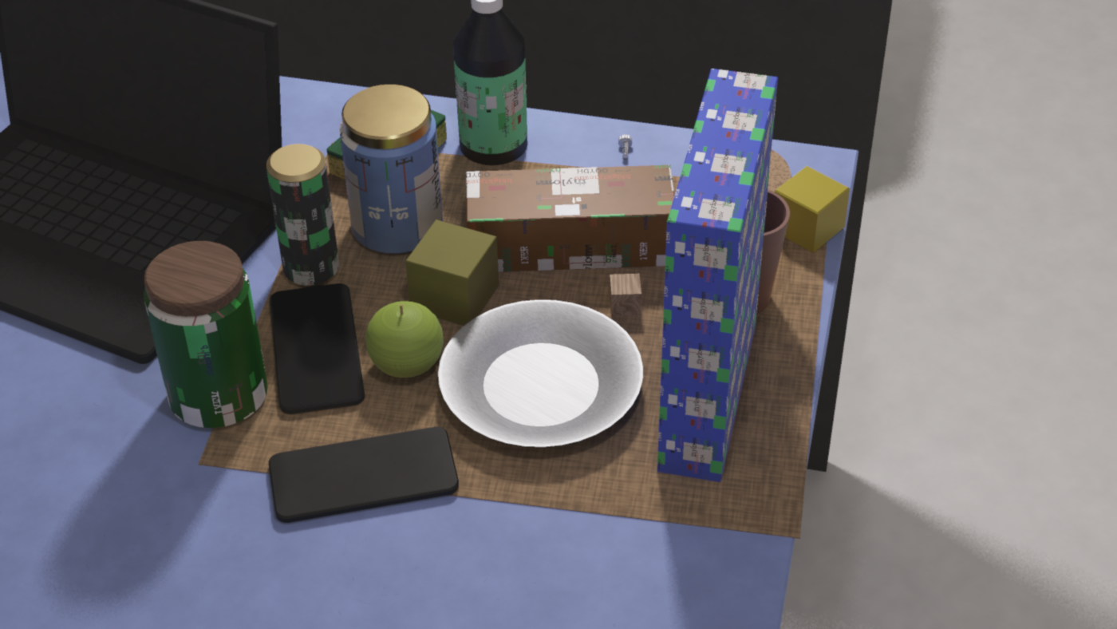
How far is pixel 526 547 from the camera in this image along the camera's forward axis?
1.446m

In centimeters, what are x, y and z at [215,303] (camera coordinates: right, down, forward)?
(-27.9, -0.9, 144.7)

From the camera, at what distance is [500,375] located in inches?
62.16

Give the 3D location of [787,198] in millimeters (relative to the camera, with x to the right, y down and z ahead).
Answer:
(216, -109, 1678)

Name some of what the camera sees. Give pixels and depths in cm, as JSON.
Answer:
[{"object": "jar", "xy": [205, 334], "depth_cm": 145.8}, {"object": "bottle", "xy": [491, 85], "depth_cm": 172.8}]

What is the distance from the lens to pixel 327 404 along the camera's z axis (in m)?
1.552

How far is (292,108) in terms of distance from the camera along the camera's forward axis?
1.871m

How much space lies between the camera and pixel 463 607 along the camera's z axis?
1.403 meters

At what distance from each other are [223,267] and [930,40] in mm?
2073

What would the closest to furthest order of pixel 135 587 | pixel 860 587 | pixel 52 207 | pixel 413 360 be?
pixel 135 587
pixel 413 360
pixel 52 207
pixel 860 587

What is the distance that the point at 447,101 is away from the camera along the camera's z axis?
187.6 cm

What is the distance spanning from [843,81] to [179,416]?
903 mm

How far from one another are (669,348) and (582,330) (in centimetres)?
22.1

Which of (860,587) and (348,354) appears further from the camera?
(860,587)

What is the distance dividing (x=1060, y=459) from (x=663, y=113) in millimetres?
827

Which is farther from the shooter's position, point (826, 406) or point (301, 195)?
point (826, 406)

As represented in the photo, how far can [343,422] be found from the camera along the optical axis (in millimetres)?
1546

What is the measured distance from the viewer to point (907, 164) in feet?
9.830
